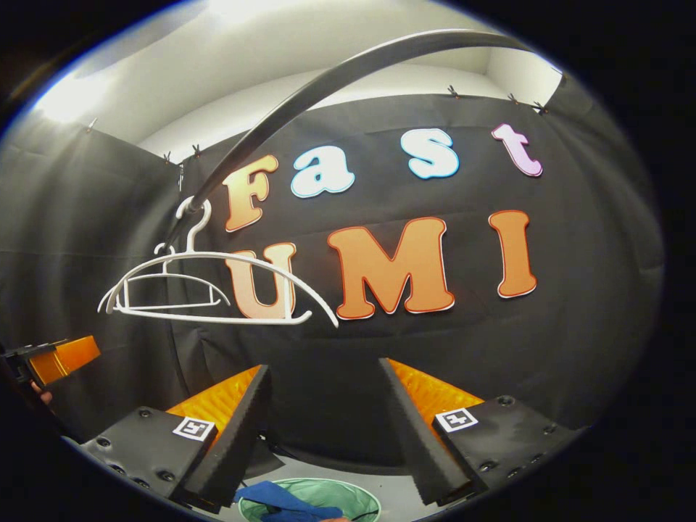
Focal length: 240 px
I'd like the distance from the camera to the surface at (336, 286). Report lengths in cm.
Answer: 73.0 cm
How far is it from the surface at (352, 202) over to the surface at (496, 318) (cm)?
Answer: 62.6 cm
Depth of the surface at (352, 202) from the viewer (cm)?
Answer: 75.3 cm
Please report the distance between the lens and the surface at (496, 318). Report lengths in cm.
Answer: 58.9 cm
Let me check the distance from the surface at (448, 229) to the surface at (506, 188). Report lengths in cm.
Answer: 29.7 cm
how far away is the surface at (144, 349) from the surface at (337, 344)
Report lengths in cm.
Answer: 79.0 cm
